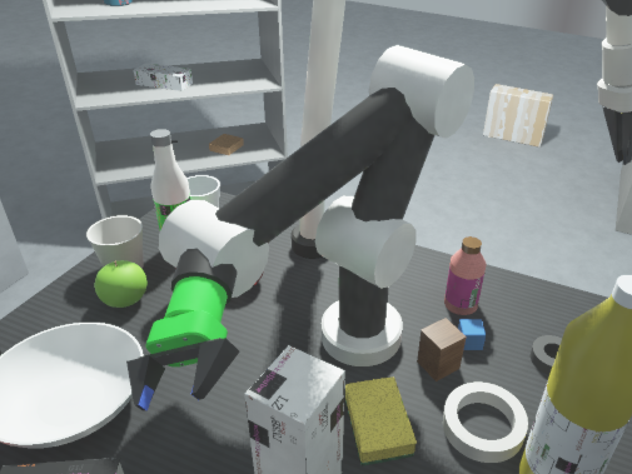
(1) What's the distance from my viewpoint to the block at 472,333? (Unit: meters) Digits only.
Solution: 0.829
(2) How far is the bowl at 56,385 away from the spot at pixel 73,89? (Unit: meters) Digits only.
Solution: 1.293
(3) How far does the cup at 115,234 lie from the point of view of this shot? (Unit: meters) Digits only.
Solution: 1.022
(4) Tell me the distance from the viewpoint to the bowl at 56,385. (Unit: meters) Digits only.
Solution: 0.812
